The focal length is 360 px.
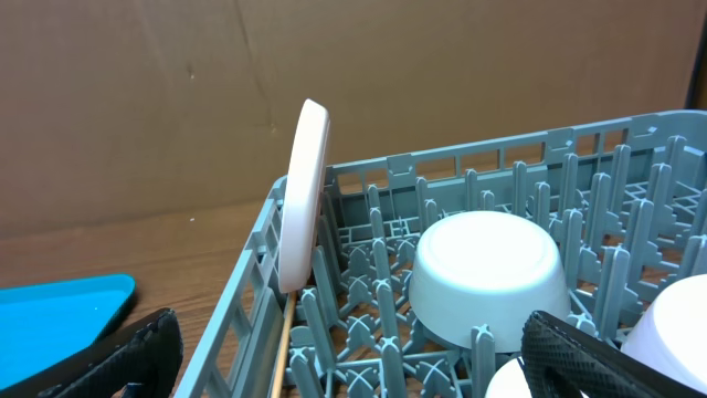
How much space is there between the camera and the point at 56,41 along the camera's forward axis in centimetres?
53.1

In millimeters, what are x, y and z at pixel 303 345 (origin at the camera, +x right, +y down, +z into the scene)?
(-40, 125, 303)

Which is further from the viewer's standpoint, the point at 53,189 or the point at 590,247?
the point at 53,189

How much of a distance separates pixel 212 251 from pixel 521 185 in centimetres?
41.8

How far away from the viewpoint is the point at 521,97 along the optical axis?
569 millimetres

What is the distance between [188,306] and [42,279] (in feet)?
0.959

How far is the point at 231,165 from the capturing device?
0.619 meters

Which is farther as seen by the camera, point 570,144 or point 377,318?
point 570,144

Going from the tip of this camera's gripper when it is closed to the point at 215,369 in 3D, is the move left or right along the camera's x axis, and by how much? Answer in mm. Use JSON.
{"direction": "left", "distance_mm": 80}

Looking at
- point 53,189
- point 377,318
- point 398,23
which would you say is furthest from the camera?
point 53,189

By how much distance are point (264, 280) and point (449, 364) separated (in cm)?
16.2

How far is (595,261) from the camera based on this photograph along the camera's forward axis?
1.049ft

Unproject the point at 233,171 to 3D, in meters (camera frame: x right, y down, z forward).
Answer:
(-0.203, -0.045, 0.625)

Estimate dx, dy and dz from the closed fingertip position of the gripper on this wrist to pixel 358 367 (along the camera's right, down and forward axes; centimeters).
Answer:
(0.6, 9.6, 18.1)

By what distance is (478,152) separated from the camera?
41.4cm

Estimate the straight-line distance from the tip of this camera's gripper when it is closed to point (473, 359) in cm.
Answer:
14.0

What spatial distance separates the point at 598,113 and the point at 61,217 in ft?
3.197

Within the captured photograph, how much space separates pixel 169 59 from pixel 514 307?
1.855ft

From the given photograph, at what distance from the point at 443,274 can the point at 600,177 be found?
228 mm

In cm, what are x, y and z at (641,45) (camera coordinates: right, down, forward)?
(44.0, -23.0, 53.7)

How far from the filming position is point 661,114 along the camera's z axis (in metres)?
0.390

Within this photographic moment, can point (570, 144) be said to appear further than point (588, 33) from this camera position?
No

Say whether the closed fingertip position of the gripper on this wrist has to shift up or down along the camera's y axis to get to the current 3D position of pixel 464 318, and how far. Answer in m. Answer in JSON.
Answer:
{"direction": "down", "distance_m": 0.044}

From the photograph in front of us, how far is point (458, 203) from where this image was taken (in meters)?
0.445

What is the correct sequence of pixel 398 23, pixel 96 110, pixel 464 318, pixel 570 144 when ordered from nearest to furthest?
pixel 464 318 → pixel 570 144 → pixel 398 23 → pixel 96 110

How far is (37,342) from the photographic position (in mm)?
397

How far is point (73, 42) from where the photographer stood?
0.530 metres
